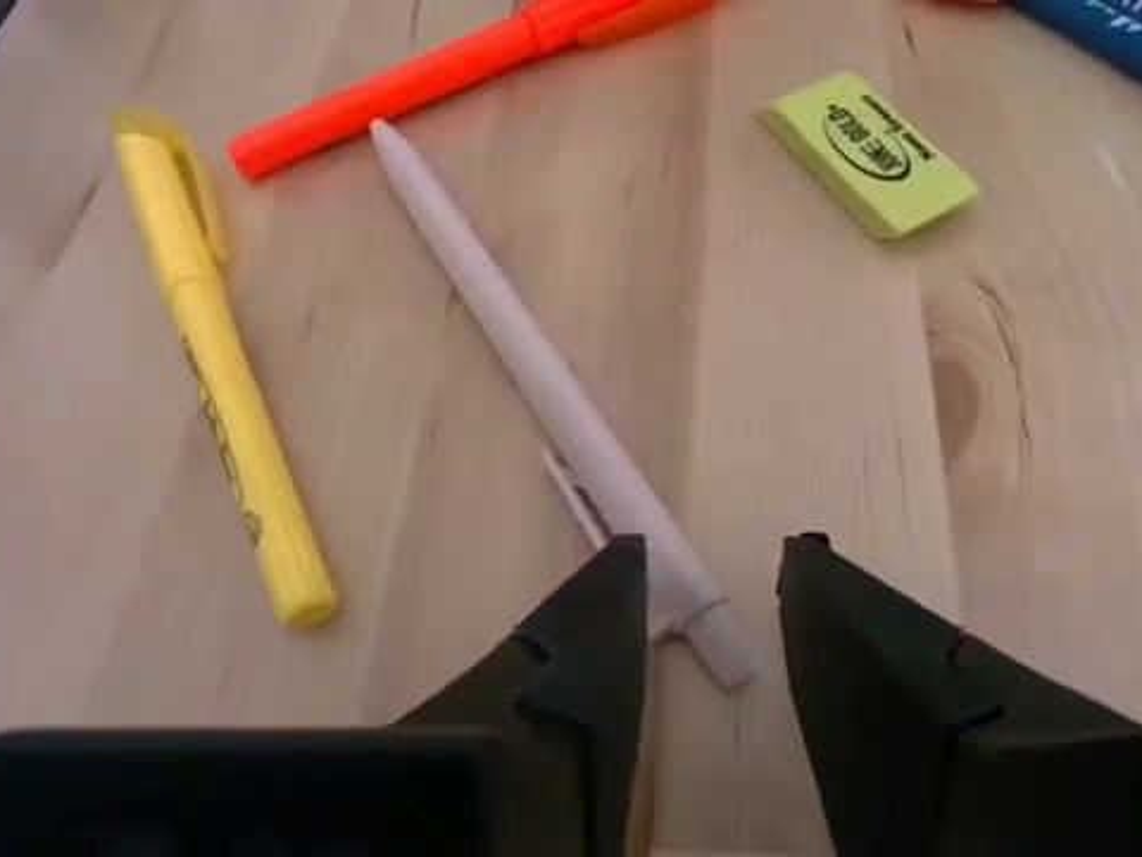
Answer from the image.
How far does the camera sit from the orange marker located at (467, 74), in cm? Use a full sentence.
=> The orange marker located at (467, 74) appears at a camera distance of 17.9 cm.
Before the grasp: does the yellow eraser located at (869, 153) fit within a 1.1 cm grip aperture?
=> No.
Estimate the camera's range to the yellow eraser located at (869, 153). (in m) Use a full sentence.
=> The yellow eraser located at (869, 153) has a depth from the camera of 0.154 m.
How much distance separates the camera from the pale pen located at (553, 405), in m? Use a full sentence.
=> Seen from the camera, the pale pen located at (553, 405) lies at a depth of 0.135 m.
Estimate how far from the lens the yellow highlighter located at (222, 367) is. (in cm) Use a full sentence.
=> The depth of the yellow highlighter located at (222, 367) is 14.2 cm.
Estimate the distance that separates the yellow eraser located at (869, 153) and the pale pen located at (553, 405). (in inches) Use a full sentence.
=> From the yellow eraser located at (869, 153) to the pale pen located at (553, 405) it is 3.2 in.
